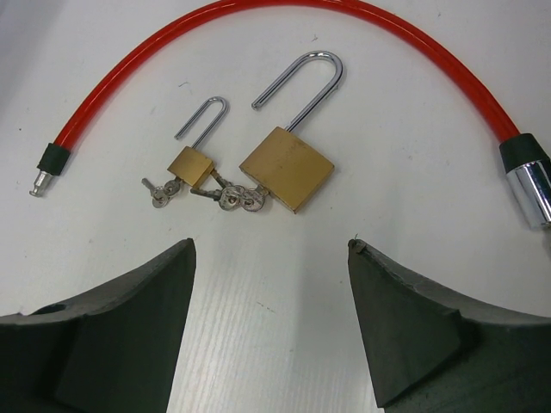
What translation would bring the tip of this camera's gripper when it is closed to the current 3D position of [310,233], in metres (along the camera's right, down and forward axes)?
(0.027, 0.002, 0.092)

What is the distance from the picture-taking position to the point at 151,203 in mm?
274

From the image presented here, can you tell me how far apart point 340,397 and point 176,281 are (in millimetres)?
148

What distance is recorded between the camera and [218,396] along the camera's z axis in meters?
0.219

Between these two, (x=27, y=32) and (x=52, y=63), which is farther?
(x=27, y=32)

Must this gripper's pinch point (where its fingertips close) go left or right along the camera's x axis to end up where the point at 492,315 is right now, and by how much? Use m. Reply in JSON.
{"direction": "right", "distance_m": 0.046}

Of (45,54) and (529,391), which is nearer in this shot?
(529,391)

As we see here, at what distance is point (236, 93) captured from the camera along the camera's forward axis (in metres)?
0.292

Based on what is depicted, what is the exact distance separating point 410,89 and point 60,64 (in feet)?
1.127

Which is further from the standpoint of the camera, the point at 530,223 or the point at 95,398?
the point at 530,223

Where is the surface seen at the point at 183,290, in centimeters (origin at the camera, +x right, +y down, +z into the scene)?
(-3.5, 3.2, 12.9)

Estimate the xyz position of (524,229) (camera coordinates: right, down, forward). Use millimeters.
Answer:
(162, 14, 216)

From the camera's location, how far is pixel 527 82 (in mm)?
246

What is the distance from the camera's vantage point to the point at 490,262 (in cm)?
21.4

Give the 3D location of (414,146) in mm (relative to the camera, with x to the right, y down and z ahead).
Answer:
(103, -45, 247)

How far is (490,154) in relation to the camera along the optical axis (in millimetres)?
235

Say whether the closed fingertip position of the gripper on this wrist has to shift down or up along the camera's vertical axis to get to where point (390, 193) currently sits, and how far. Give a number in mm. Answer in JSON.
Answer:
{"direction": "up", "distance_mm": 27}

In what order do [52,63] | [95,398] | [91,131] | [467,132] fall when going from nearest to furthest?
[95,398], [467,132], [91,131], [52,63]

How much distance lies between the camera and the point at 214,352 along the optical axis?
0.750 feet

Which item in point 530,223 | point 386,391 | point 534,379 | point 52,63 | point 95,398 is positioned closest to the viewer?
point 534,379

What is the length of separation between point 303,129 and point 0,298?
0.282 metres

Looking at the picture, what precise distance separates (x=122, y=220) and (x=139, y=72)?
0.148 metres

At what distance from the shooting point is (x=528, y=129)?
235 millimetres

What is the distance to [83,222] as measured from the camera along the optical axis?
0.917 ft

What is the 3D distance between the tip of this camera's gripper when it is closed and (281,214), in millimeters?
101

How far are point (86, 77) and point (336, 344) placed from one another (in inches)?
13.22

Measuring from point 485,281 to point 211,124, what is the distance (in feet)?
0.765
